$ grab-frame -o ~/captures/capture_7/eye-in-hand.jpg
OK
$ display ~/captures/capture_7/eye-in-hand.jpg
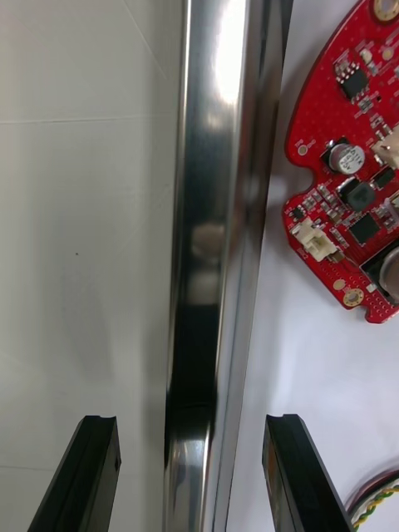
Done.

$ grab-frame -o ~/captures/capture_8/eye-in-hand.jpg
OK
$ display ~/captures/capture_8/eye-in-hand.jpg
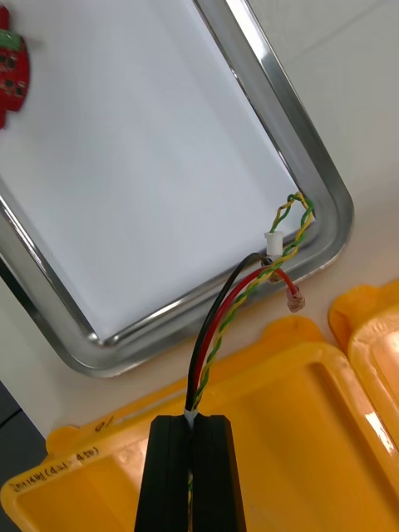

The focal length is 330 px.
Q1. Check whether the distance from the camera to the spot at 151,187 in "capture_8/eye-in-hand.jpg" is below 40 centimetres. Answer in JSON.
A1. {"answer": true}

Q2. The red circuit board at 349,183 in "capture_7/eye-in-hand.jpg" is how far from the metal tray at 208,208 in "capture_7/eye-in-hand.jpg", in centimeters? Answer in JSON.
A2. {"answer_cm": 3.9}

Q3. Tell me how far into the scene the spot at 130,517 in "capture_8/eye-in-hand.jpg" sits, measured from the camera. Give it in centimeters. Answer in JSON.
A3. {"answer_cm": 34.8}

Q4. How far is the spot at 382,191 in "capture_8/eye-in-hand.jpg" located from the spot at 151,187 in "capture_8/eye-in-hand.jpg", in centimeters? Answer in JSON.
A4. {"answer_cm": 17.8}

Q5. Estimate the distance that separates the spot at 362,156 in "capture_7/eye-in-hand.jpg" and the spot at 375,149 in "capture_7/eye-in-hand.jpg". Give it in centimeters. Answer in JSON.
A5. {"answer_cm": 0.8}

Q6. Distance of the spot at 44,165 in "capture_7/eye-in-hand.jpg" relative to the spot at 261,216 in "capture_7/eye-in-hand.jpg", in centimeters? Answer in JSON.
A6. {"answer_cm": 6.1}

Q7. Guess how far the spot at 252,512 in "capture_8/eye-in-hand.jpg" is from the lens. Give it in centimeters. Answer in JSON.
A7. {"answer_cm": 33.0}

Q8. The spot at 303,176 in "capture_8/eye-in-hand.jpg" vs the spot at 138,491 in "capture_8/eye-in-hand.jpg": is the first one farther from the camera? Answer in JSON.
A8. {"answer": false}

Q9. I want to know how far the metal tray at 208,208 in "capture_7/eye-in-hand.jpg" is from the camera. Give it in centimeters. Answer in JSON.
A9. {"answer_cm": 6.3}

